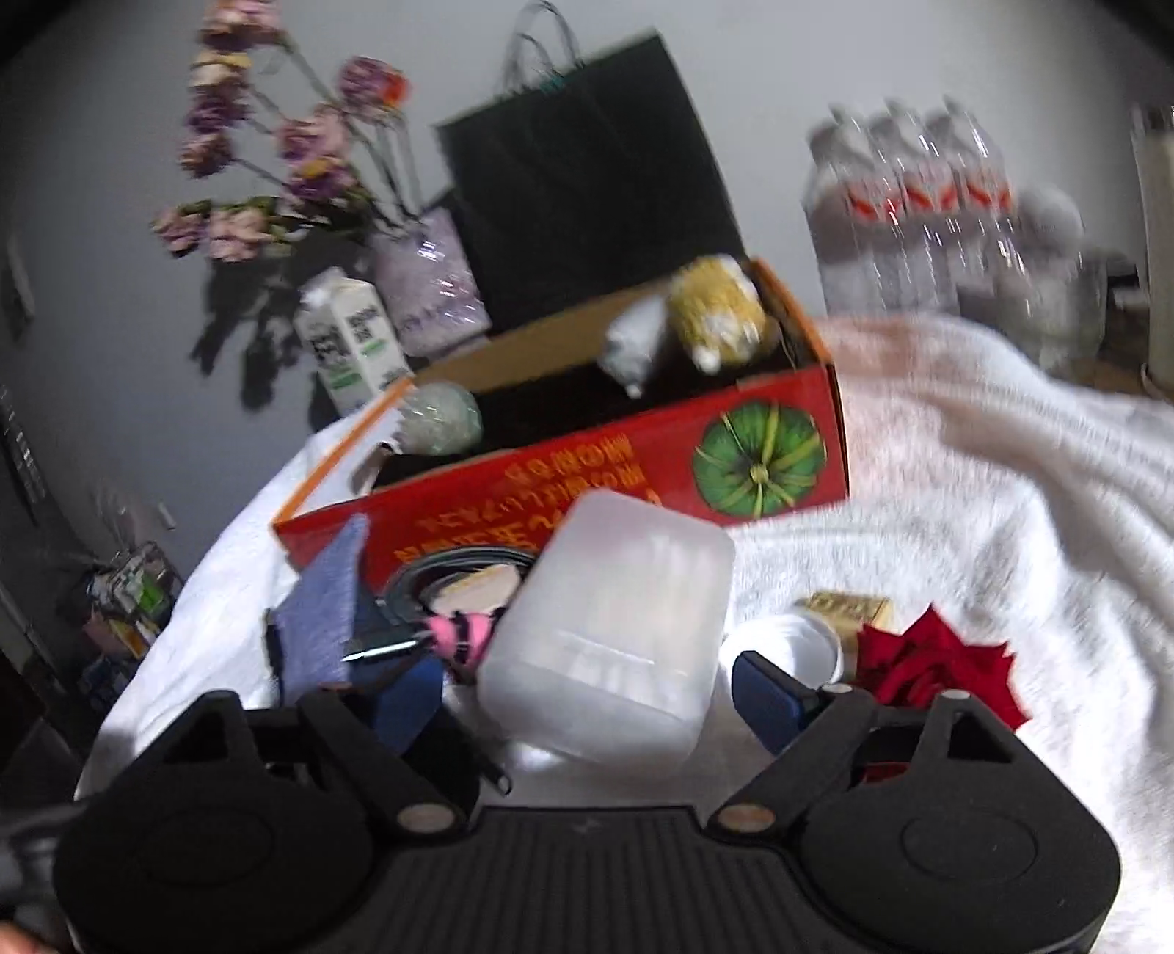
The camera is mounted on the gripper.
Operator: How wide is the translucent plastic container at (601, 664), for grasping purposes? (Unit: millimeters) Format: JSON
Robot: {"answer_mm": 63}
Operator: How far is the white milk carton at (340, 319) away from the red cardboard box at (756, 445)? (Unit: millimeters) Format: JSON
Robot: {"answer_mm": 493}
